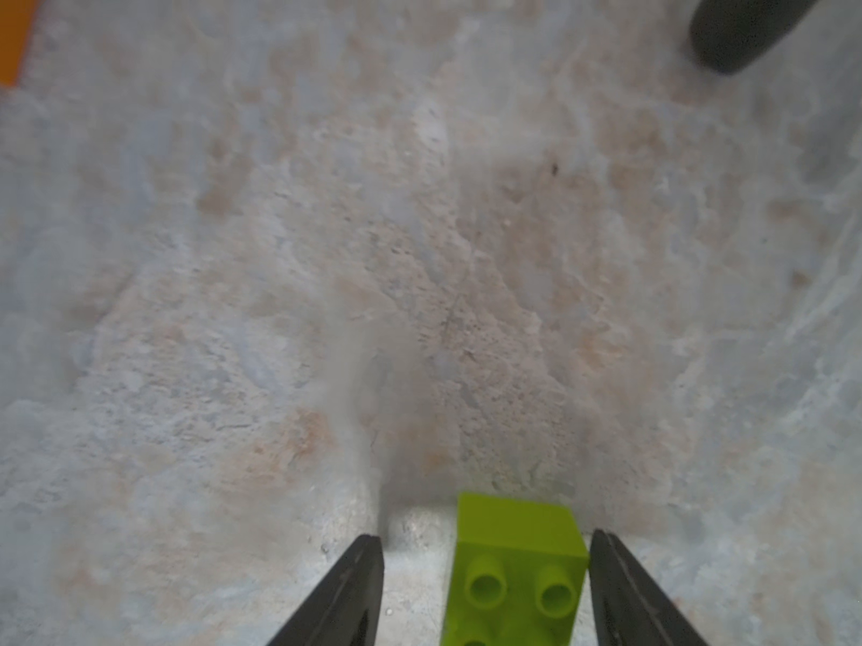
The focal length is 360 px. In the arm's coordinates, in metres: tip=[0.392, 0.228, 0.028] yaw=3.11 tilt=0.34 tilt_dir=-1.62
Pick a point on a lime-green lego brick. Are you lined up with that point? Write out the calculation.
Lime-green lego brick: at (522, 555)
Spot straight below the gripper: (485, 548)
Gap right in the image ≈ 0.009 m
Gap up in the image ≈ 0.005 m
Image right, in the arm's axes = (cos(yaw), sin(yaw)) = (cos(3.11), sin(3.11)) = (-1.000, 0.032)
Image up, in the arm's axes = (-sin(yaw), cos(yaw)) = (-0.032, -1.000)
Move = gap right · image right + gap up · image up = 0.009 · (-1.000, 0.032) + 0.005 · (-0.032, -1.000) = (-0.009, -0.005) m
Target = tip + move = (0.392, 0.228) + (-0.009, -0.005) = (0.383, 0.223) m
Distance to move = √((-0.009)² + (-0.005)²) = 0.010 m
Lined up (within 0.02 m)? 0.010 < 0.02, so yes
